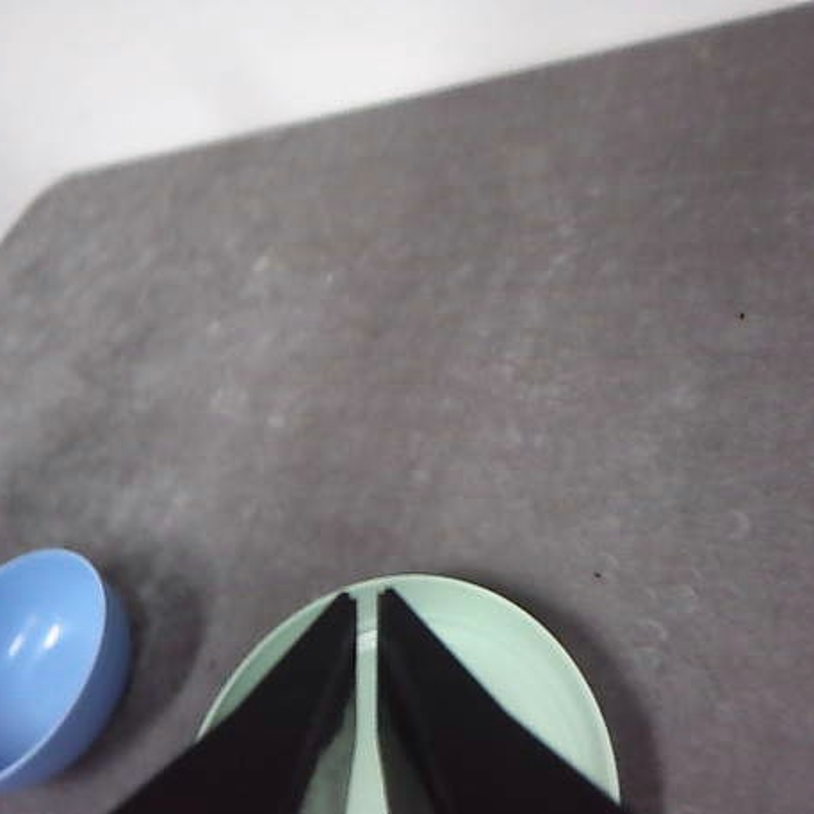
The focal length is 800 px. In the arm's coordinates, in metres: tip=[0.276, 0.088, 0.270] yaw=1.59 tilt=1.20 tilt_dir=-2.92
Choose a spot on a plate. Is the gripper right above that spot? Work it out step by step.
Plate: pixel (529, 686)
Going straight down, the gripper lands: below the image
Gap right in the image ≈ -0.037 m
Gap up in the image ≈ 0.100 m
Image right, in the arm's axes = (cos(yaw), sin(yaw)) = (cos(1.59), sin(1.59)) = (-0.019, 1.000)
Image up, in the arm's axes = (-sin(yaw), cos(yaw)) = (-1.000, -0.019)
Move = gap right * image right + gap up * image up = -0.037 * (-0.019, 1.000) + 0.100 * (-1.000, -0.019) = (-0.099, -0.039) m
Goal = tip + move = (0.276, 0.088) + (-0.099, -0.039) = (0.177, 0.049) m
Length of the move = sqrt((-0.099)^2 + (-0.039)^2) = 0.106 m
Lined up (within 0.02 m)? 0.106 >= 0.02, so no
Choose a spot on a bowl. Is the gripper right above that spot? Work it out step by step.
Bowl: pixel (13, 670)
Going straight down, the gripper lands: below the image
Gap right in the image ≈ -0.346 m
Gap up in the image ≈ 0.172 m
Image right, in the arm's axes = (cos(yaw), sin(yaw)) = (cos(1.59), sin(1.59)) = (-0.019, 1.000)
Image up, in the arm's axes = (-sin(yaw), cos(yaw)) = (-1.000, -0.019)
Move = gap right * image right + gap up * image up = -0.346 * (-0.019, 1.000) + 0.172 * (-1.000, -0.019) = (-0.165, -0.349) m
Goal = tip + move = (0.276, 0.088) + (-0.165, -0.349) = (0.111, -0.261) m
Length of the move = sqrt((-0.165)^2 + (-0.349)^2) = 0.386 m
Lined up (within 0.02 m)? 0.386 >= 0.02, so no
